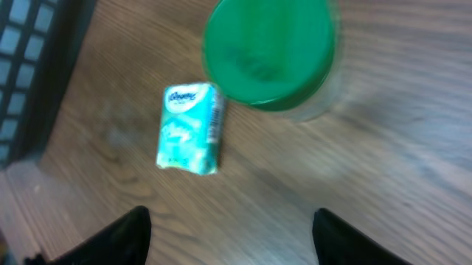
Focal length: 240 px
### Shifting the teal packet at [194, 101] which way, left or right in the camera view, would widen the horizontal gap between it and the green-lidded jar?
left

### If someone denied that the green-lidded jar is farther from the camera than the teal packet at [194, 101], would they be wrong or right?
right

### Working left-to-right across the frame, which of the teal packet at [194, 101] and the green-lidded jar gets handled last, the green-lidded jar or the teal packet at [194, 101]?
the green-lidded jar

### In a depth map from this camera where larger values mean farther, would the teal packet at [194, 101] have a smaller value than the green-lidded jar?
no

